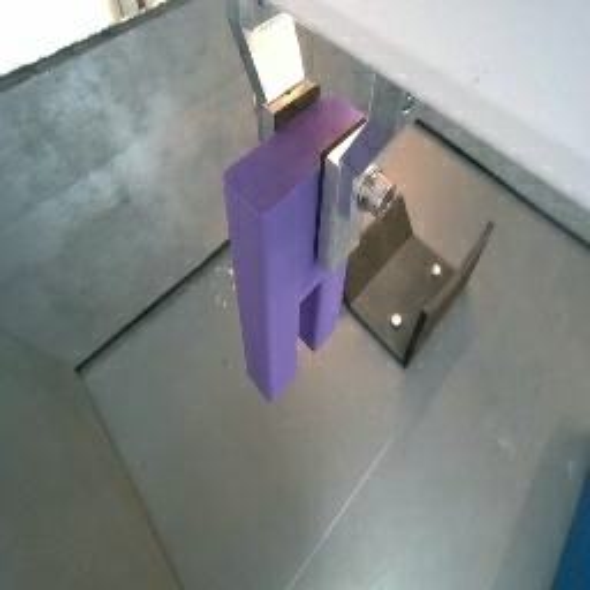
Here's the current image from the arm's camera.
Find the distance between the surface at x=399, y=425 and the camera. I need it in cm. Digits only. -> 34.3
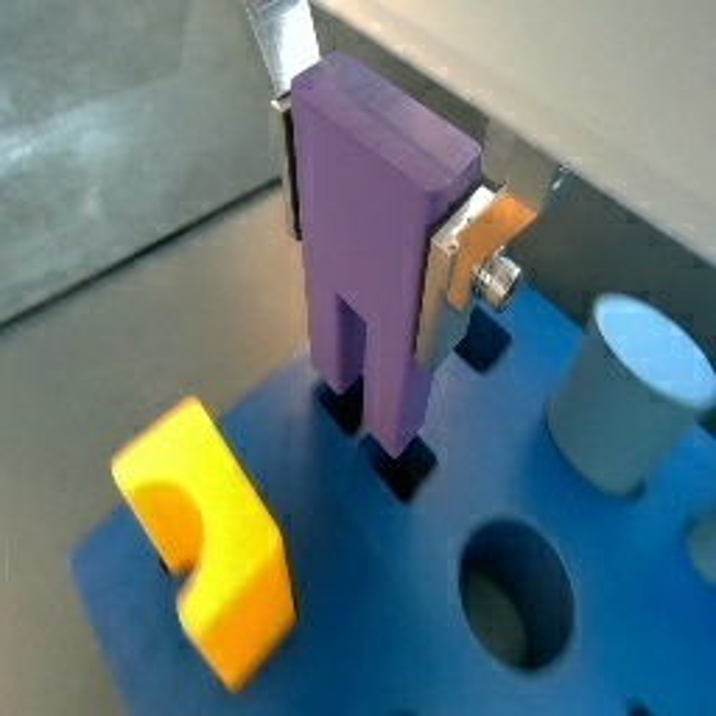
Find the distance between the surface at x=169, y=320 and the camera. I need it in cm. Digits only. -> 28.6
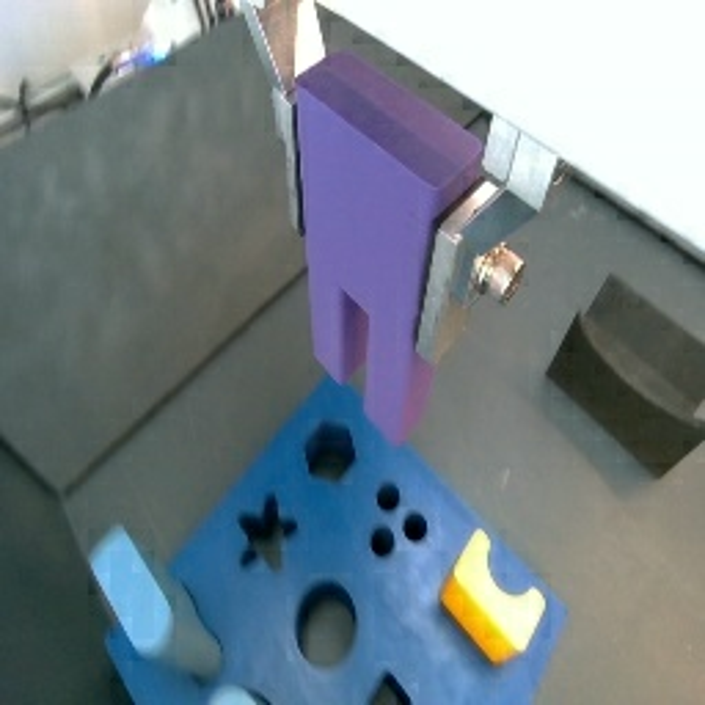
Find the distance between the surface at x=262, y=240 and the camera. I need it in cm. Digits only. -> 46.9
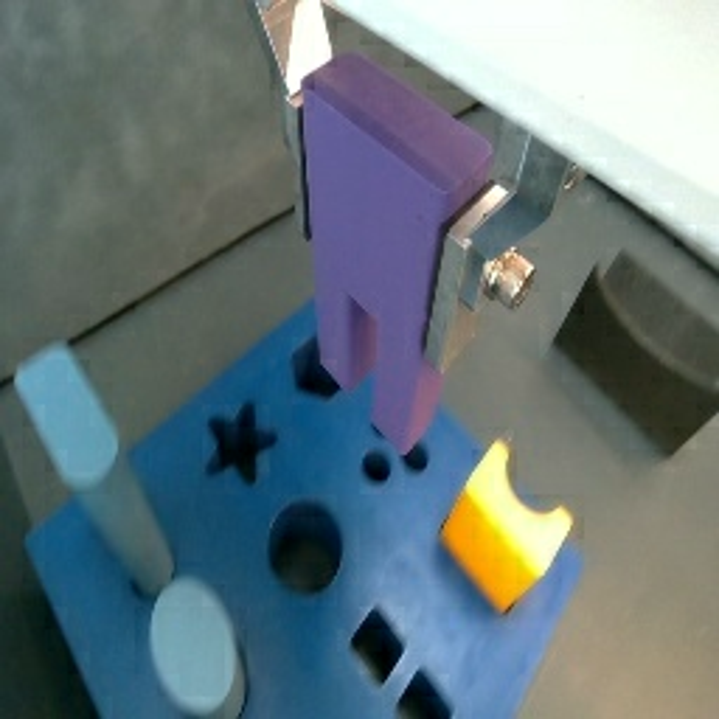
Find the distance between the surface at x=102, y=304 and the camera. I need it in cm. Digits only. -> 36.5
